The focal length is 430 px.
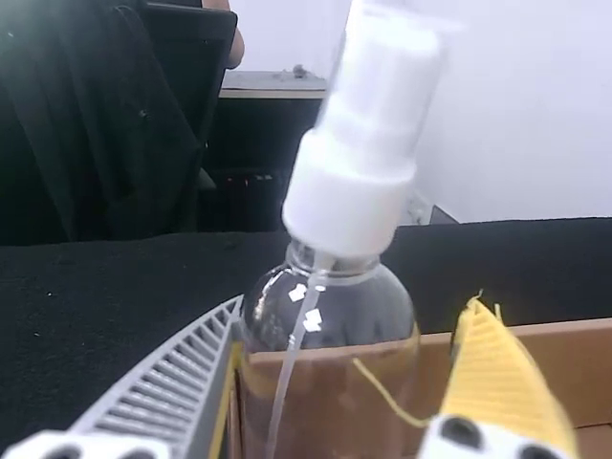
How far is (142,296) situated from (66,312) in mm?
40

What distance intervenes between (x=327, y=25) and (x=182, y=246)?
4.608 ft

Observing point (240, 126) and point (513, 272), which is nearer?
point (513, 272)

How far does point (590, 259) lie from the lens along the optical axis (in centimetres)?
32.2

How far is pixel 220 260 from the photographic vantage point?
0.991ft

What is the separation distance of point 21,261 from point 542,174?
0.922 m

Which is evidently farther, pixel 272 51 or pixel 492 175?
pixel 272 51

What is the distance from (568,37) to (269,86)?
35.10 inches

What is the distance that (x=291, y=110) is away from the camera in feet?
4.935

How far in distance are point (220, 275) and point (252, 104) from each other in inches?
50.46

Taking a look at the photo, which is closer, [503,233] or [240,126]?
[503,233]

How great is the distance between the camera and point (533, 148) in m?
0.915

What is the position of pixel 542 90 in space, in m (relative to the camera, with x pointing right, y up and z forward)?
(0.498, 0.269, 0.876)

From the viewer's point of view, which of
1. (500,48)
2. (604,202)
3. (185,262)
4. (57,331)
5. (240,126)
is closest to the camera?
(57,331)

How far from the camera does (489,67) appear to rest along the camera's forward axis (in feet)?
3.402

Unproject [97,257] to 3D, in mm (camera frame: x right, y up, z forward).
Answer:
(-135, -23, 298)

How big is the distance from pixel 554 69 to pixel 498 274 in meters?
0.735

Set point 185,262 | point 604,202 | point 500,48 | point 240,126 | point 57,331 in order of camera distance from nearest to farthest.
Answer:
point 57,331
point 185,262
point 604,202
point 500,48
point 240,126

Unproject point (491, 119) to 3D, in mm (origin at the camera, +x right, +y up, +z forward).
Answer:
(468, 251, 1042)

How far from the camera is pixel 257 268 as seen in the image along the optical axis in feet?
0.978

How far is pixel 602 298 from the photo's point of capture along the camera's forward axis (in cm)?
27.7

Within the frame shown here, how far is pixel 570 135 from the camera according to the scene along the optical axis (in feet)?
2.683

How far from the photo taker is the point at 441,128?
4.137 feet
